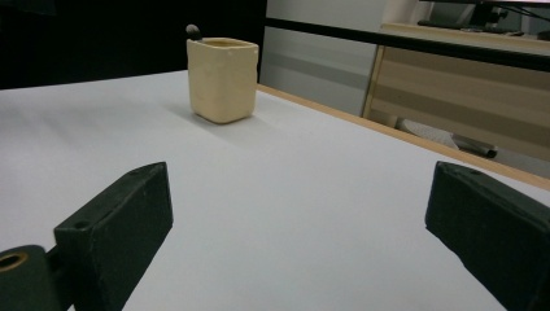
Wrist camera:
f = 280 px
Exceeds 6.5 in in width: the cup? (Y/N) N
